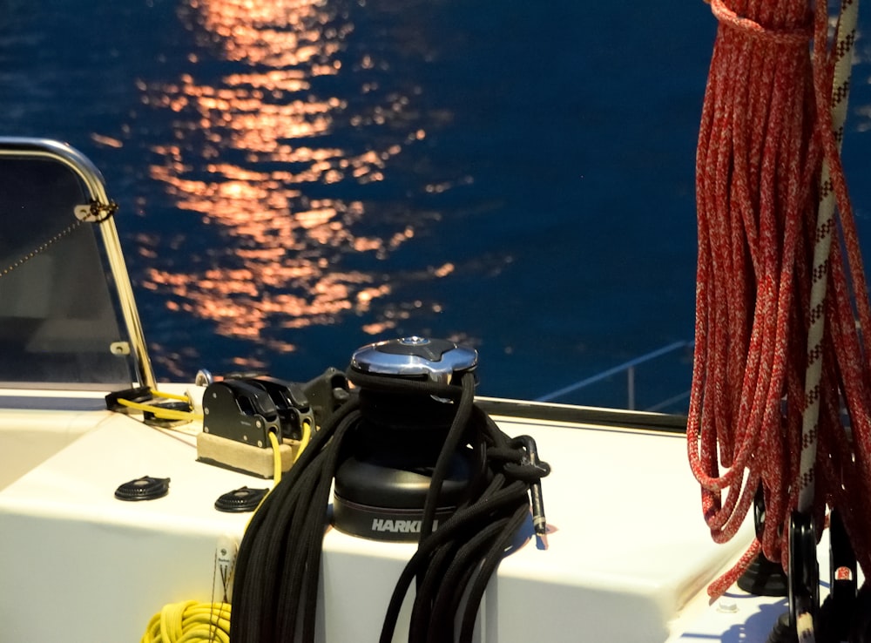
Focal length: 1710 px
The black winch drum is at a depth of 6.4 ft.
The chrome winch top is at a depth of 6.3 ft.
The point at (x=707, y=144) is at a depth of 5.4 ft.
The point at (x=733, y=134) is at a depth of 5.3 ft.
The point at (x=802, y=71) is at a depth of 5.2 ft.
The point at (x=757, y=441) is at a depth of 5.4 ft.
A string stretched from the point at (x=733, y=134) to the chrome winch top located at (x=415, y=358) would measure 1.6 ft.
